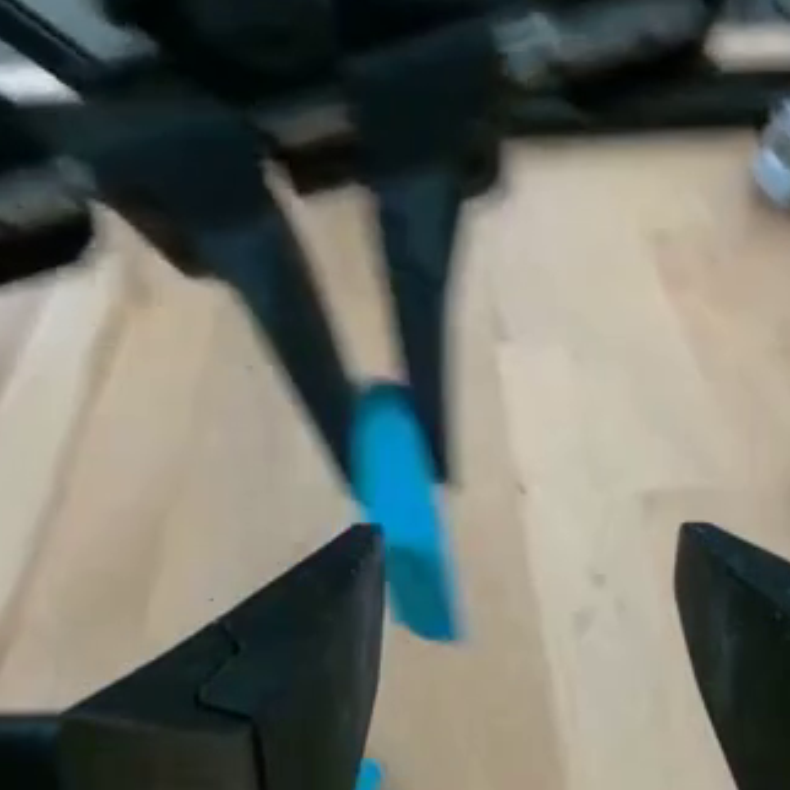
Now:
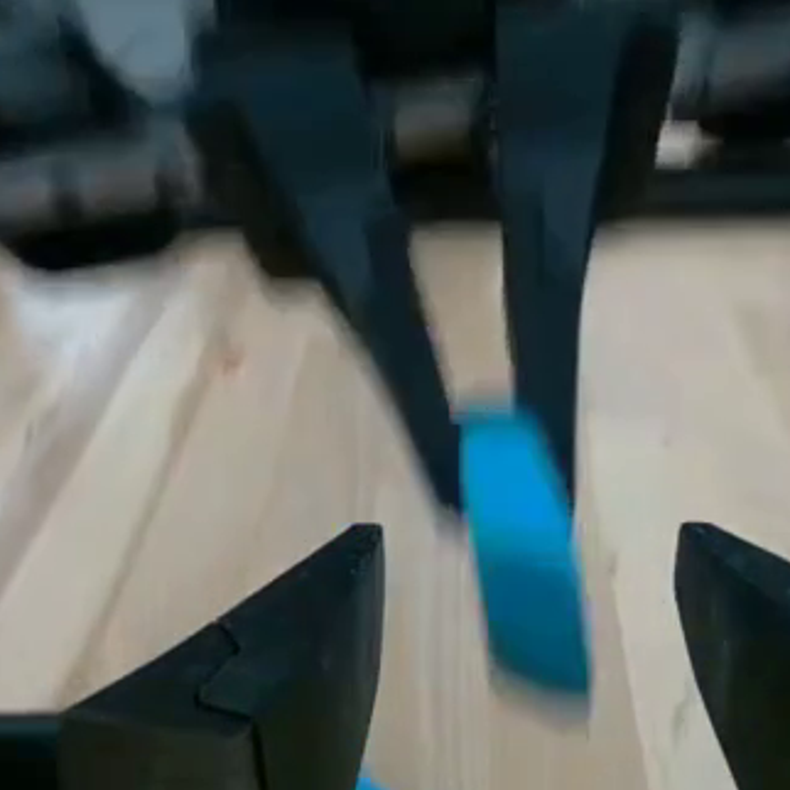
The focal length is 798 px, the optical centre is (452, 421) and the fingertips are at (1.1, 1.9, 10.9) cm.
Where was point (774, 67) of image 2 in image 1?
[616, 40]
